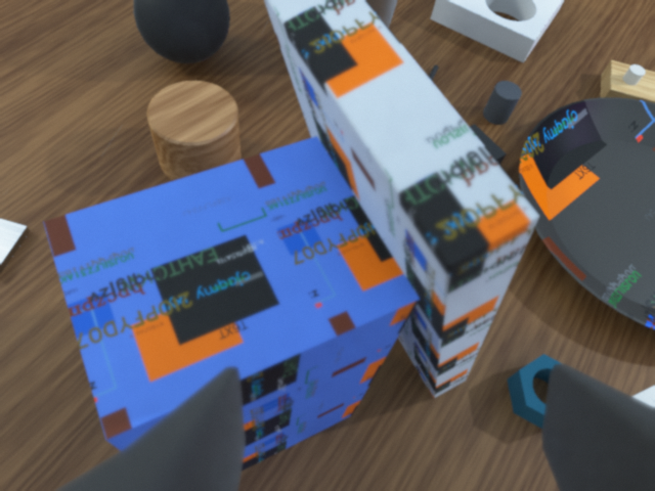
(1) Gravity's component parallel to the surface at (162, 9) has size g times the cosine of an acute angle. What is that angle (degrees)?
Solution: 39°.
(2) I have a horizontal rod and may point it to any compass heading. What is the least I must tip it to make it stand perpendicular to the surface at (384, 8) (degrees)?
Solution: 5°.
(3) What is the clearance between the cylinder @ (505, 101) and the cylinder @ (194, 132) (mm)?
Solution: 186mm.
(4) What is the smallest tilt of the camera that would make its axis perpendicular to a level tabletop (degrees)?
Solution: 31°.
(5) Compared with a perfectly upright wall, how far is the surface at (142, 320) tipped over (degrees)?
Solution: 90°.
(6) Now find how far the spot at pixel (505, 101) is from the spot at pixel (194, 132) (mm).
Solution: 220mm.
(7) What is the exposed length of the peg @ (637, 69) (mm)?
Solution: 10mm.
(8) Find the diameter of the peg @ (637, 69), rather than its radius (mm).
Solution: 12mm.
